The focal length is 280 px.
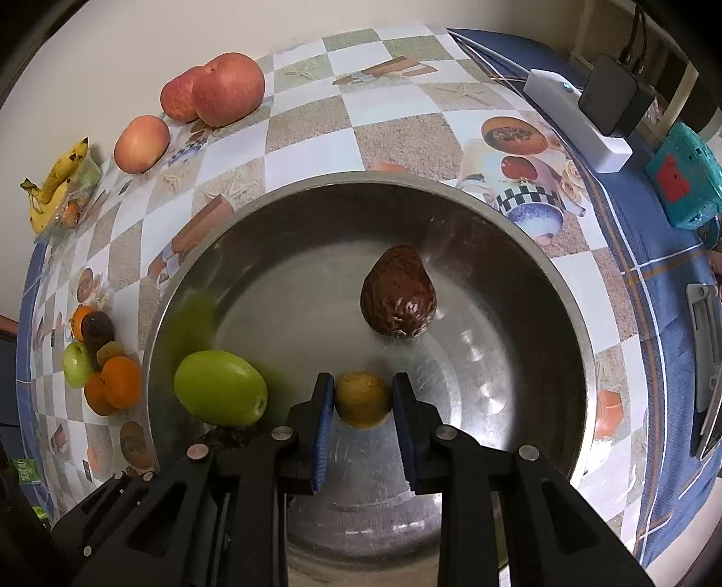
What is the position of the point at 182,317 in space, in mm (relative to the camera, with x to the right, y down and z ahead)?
(-101, 4, 135)

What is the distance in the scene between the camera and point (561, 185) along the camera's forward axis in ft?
0.440

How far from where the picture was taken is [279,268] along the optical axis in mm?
152

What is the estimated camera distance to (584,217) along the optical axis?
0.429 feet

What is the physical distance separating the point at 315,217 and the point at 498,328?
0.111 metres

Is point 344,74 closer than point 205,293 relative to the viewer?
No

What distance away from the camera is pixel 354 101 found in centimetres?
17.4

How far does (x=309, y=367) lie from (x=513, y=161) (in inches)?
7.04

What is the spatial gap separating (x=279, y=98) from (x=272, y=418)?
0.279m

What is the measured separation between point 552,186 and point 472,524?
0.615 feet

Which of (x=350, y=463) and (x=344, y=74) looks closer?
(x=350, y=463)

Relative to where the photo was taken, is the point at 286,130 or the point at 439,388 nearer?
the point at 439,388

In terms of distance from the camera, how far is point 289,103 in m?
0.196

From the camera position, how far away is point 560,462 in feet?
0.285

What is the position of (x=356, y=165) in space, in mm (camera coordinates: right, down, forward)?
(-2, -92, 158)

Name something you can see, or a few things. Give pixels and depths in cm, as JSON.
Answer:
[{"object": "small yellow fruit", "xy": [362, 400], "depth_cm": 11.4}, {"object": "date", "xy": [398, 299], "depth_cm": 11.3}, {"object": "green fruit", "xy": [220, 394], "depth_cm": 11.1}]

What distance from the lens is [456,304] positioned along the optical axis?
134mm

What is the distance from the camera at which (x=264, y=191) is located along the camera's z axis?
0.164 metres
